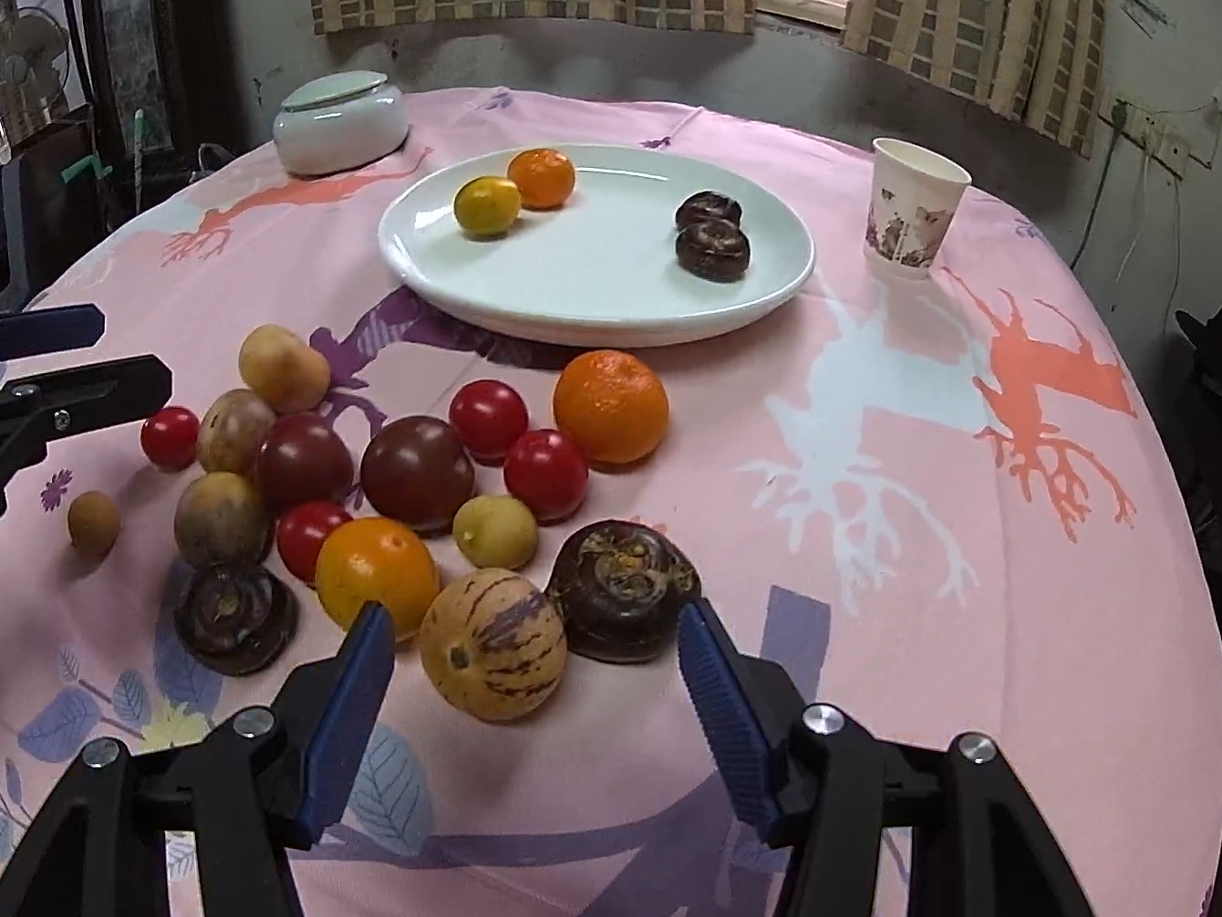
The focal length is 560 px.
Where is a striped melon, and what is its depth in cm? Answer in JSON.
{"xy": [493, 644], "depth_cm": 13.5}
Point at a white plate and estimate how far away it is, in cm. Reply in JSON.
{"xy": [594, 284], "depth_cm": 29.4}
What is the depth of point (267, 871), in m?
0.046
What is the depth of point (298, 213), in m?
0.392
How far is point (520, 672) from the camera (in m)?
0.135
